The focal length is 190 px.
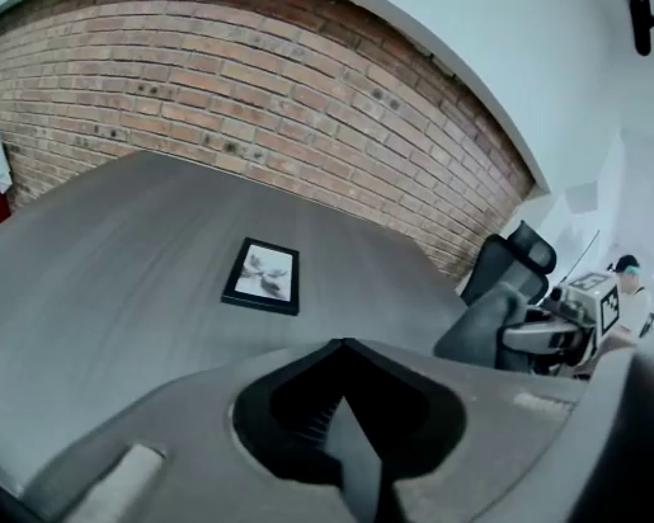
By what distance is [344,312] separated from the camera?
0.346 m

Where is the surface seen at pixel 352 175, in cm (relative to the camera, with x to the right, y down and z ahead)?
(9.2, -32.3, 67.5)

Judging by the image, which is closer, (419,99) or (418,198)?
(419,99)

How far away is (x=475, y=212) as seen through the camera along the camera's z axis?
847 mm

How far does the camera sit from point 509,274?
76.8cm

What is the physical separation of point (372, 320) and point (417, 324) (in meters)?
0.124

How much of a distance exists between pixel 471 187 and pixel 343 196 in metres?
0.659

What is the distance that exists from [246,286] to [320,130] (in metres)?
0.559

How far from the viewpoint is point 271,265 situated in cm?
34.6

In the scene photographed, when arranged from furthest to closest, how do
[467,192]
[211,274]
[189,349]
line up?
1. [467,192]
2. [211,274]
3. [189,349]

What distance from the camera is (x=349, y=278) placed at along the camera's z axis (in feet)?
1.415

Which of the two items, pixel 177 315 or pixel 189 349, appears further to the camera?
pixel 177 315

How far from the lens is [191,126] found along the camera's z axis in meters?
0.491

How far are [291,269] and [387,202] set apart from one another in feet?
1.897

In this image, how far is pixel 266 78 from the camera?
439 mm

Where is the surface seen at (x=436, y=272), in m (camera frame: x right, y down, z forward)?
(0.420, 0.047, 0.672)

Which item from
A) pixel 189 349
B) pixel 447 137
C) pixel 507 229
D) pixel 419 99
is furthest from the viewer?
pixel 507 229

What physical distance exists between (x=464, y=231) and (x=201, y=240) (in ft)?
3.855

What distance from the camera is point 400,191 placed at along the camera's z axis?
2.406 feet

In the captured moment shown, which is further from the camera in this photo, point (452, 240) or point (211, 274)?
point (452, 240)

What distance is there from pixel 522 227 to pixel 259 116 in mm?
1262

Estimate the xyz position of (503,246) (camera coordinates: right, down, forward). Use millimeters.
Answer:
(901, -61, 751)

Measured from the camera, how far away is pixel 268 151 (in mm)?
588
